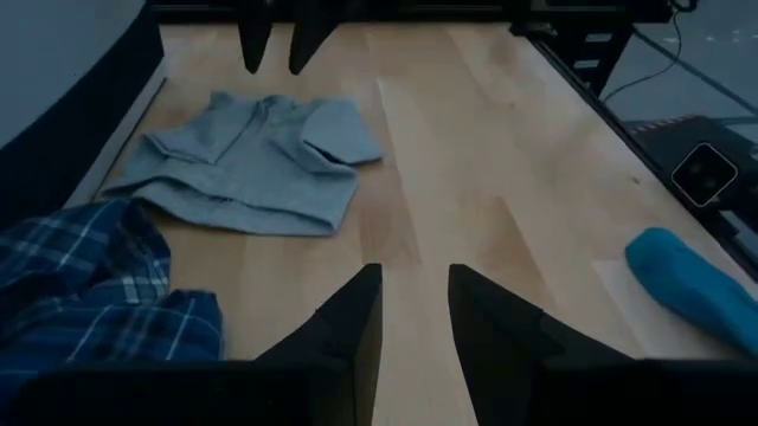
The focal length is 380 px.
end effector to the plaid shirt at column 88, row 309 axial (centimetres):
5.7
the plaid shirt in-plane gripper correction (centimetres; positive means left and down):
(+14.9, +4.7)
